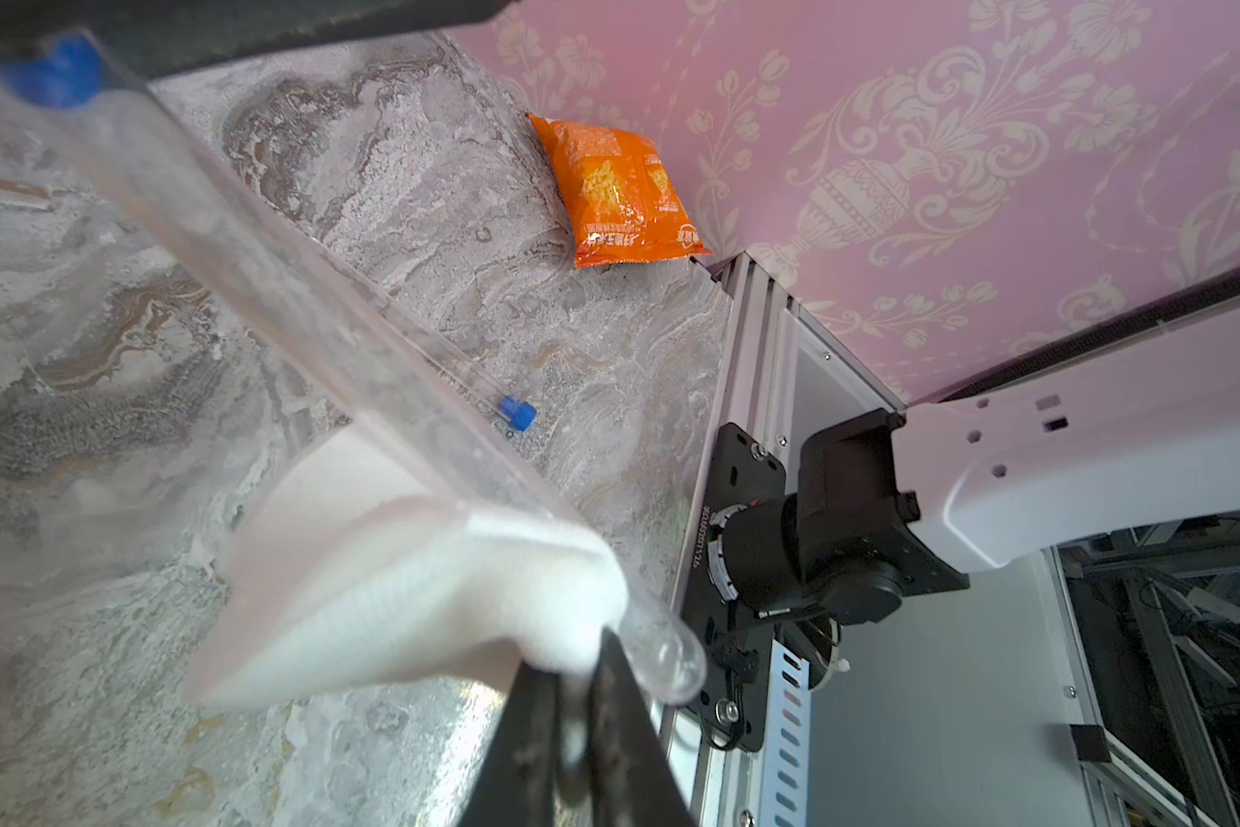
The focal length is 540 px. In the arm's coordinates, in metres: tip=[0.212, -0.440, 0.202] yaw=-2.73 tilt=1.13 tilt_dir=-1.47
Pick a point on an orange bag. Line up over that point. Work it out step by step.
Orange bag: at (632, 223)
Where the gripper would land: (329, 691)
Offset right in the image: about 0.145 m
Offset up in the image: about 0.295 m
Image right, in the arm's axes = (cos(yaw), sin(yaw)) = (cos(-2.73), sin(-2.73)) = (-0.916, -0.400)
Image up, in the arm's axes = (-sin(yaw), cos(yaw)) = (0.400, -0.916)
Move = offset right * image right + offset up * image up = 0.145 * (-0.916, -0.400) + 0.295 * (0.400, -0.916) = (-0.015, -0.328) m
Target = tip + move = (0.212, -0.440) + (-0.015, -0.328) = (0.197, -0.768) m
Distance to move = sqrt((-0.015)^2 + (-0.328)^2) = 0.328 m
Lined up before moving (within 0.02 m)? 0.328 >= 0.02, so no
